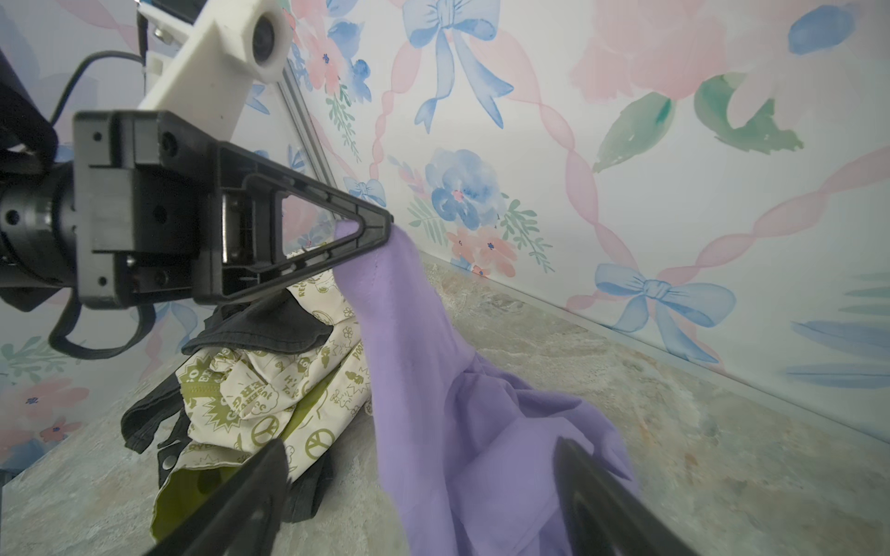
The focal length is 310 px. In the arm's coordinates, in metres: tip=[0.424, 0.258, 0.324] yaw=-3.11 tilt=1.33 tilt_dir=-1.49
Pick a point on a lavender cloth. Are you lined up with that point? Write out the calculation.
Lavender cloth: pixel (502, 433)
Spot straight below the gripper: below the picture
Gap right in the picture ≈ 0.045 m
Gap up in the picture ≈ 0.100 m
Picture right, in the arm's axes = (cos(yaw), sin(yaw)) = (cos(-3.11), sin(-3.11)) = (-1.000, -0.032)
Picture up, in the arm's axes = (-sin(yaw), cos(yaw)) = (0.032, -1.000)
Move = gap right × picture right + gap up × picture up = 0.045 × (-1.000, -0.032) + 0.100 × (0.032, -1.000) = (-0.042, -0.101) m
Target = tip + move = (0.424, 0.258) + (-0.042, -0.101) = (0.382, 0.157) m
Distance to move = √((-0.042)² + (-0.101)²) = 0.109 m
Lined up (within 0.02 m)? 0.109 ≥ 0.02, so no
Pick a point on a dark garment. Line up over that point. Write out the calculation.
Dark garment: pixel (285, 331)
Spot straight below the gripper: below the picture
Gap right in the picture ≈ -0.217 m
Gap up in the picture ≈ 0.239 m
Picture right, in the arm's axes = (cos(yaw), sin(yaw)) = (cos(-3.11), sin(-3.11)) = (-1.000, -0.032)
Picture up, in the arm's axes = (-sin(yaw), cos(yaw)) = (0.032, -1.000)
Move = gap right × picture right + gap up × picture up = -0.217 × (-1.000, -0.032) + 0.239 × (0.032, -1.000) = (0.225, -0.232) m
Target = tip + move = (0.424, 0.258) + (0.225, -0.232) = (0.649, 0.026) m
Distance to move = √(0.225² + (-0.232)²) = 0.323 m
Lined up before moving (within 0.02 m)? 0.323 ≥ 0.02, so no
